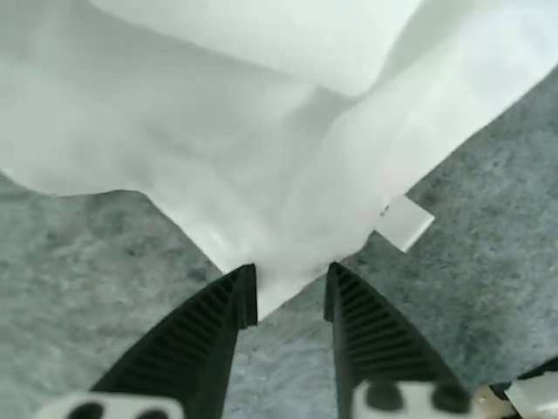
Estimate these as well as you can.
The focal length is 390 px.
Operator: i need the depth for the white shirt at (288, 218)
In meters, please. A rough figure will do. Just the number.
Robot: 0.14
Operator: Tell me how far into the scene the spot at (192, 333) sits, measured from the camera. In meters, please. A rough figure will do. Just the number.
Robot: 0.10
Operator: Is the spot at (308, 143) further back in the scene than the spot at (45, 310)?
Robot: No.
